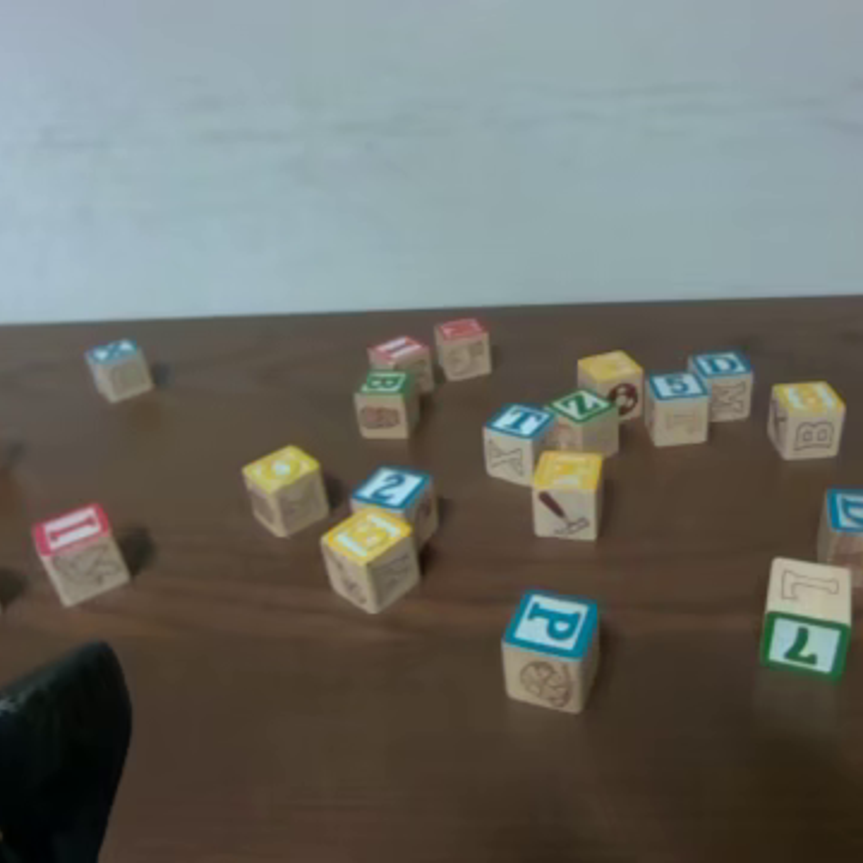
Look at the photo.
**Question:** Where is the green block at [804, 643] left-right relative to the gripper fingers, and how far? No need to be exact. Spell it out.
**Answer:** Right by eleven centimetres.

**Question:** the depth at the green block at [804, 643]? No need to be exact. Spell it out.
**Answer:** Twenty-nine centimetres.

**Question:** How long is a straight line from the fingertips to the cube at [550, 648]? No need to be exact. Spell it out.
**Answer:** Nineteen centimetres.

